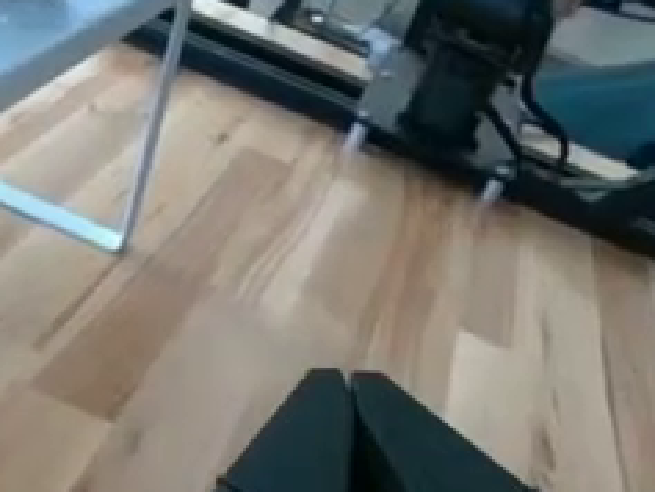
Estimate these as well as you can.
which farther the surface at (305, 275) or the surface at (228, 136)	surface at (228, 136)
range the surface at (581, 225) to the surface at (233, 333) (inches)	13.8
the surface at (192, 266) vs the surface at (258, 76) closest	surface at (192, 266)
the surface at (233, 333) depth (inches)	16.9
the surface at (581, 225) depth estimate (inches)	26.9
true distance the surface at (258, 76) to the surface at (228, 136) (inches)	3.8
